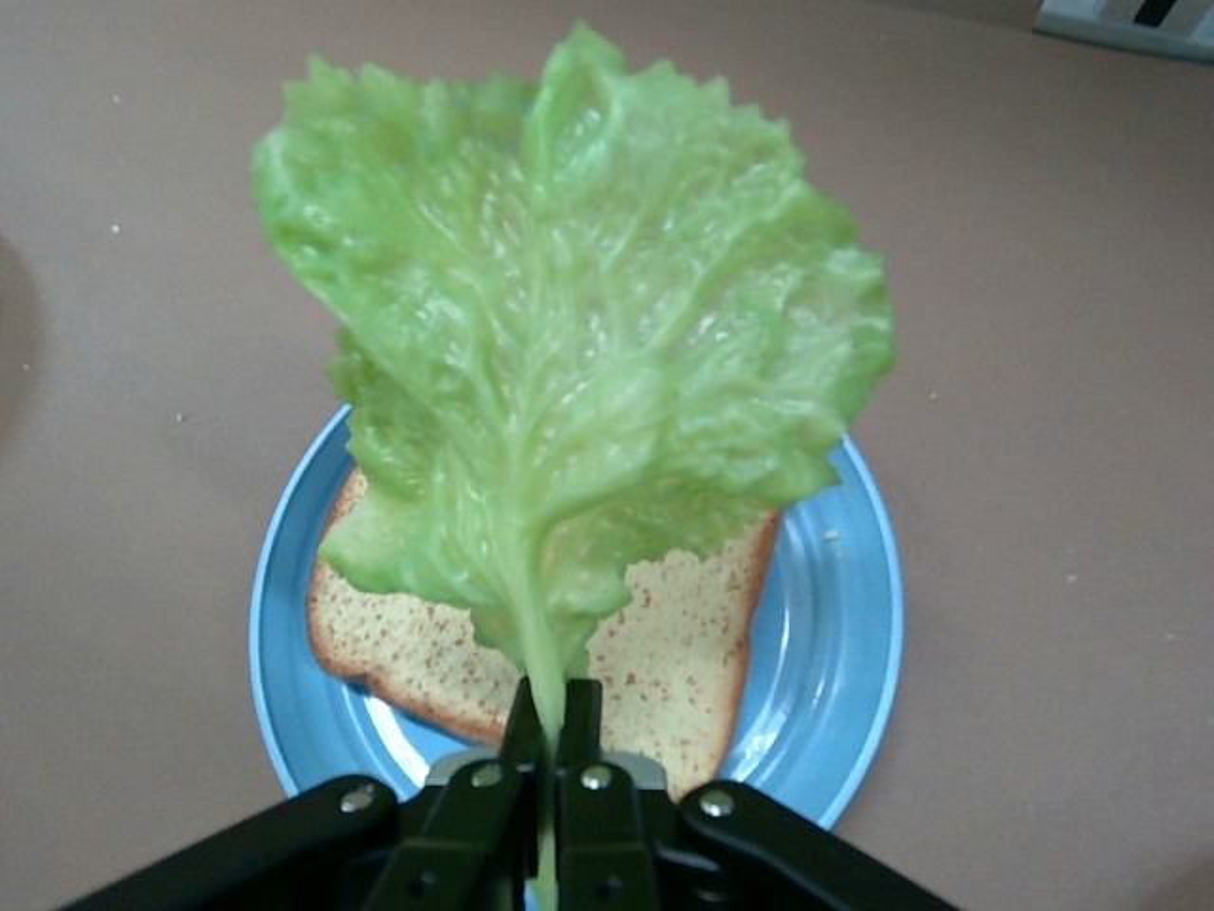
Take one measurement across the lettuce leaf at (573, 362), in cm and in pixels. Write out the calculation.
True size ≈ 11.3 cm
Opposite edges: (307, 73), (733, 535)
Apparent size = √((733 − 307)² + (535 − 73)²) = 628 px
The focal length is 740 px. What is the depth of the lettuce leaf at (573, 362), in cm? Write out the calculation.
Depth = focal length × true size / apparent size = 740 × 11.3 / 628 = 13.3 cm
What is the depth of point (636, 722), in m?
0.209
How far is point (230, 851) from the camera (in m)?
0.099
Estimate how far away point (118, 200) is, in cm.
33.8
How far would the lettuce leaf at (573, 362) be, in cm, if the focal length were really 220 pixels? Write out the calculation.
Depth = focal length × true size / apparent size = 220 × 11.3 / 628 = 4.0 cm
